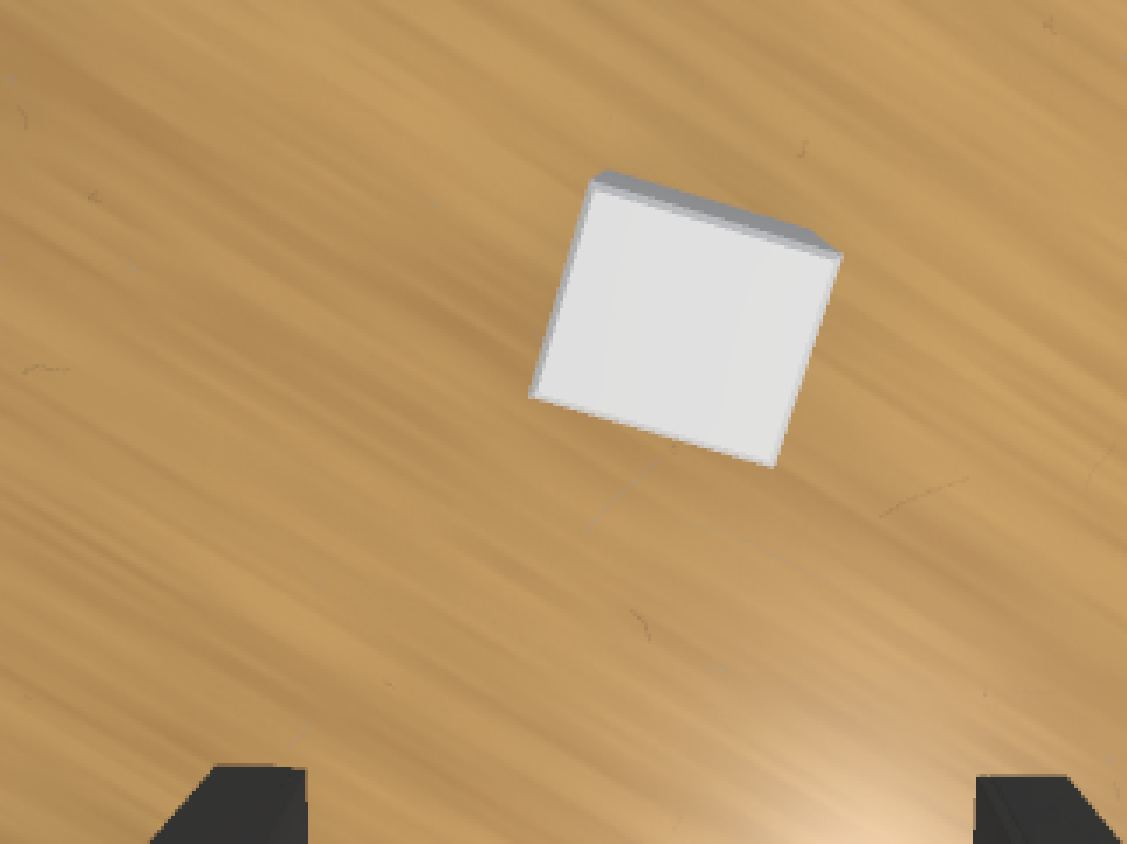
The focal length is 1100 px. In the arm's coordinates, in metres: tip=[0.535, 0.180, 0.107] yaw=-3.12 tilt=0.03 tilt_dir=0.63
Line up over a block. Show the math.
Block: at (684, 316)
Where the gripper would land: (656, 508)
Offset right in the image ≈ 0.004 m
Offset up in the image ≈ 0.042 m
Image right, in the arm's axes = (cos(yaw), sin(yaw)) = (cos(-3.12), sin(-3.12)) = (-1.000, -0.022)
Image up, in the arm's axes = (-sin(yaw), cos(yaw)) = (0.022, -1.000)
Move = offset right × image right + offset up × image up = 0.004 × (-1.000, -0.022) + 0.042 × (0.022, -1.000) = (-0.003, -0.042) m
Goal = tip + move = (0.535, 0.180) + (-0.003, -0.042) = (0.532, 0.138) m
Distance to move = √((-0.003)² + (-0.042)²) = 0.042 m
Lined up before the move (within 0.02 m)? 0.042 ≥ 0.02, so no
